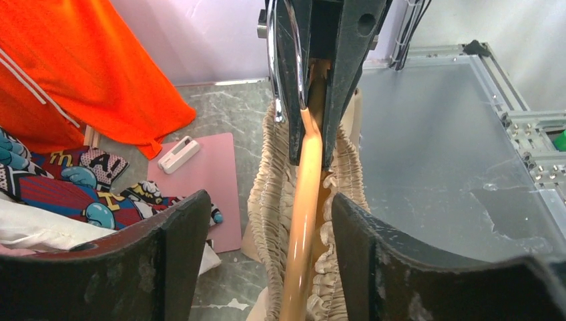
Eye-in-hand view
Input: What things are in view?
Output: A black gripper, a long orange object, a woven beige holder, orange cloth, patterned fabric, a pink mat, a small white object and a metal frame.
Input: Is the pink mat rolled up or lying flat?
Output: The pink mat is lying flat.
Input: Camera-to-pixel column 99, row 101 range? Report lengths in cm.
Output: 65.9 cm.
Input: Does the camera see pixel column 475, row 127 from a shorter distance than pixel column 454, row 209?
Output: no
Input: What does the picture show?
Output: A robot's wrist view of a black gripper at a long, glossy orange object in a woven beige holder, with colourful fabrics and a pink mat on a grey surface nearby.
Input: Depth to pixel column 561, row 120, please. Report lengths in cm.
Output: 66.7 cm or so.
Input: Camera-wise, pixel column 153, row 225 or the pink mat near column 215, row 172, which is closer?
Output: Looks like pixel column 153, row 225.
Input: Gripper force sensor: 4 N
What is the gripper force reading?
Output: 4 N
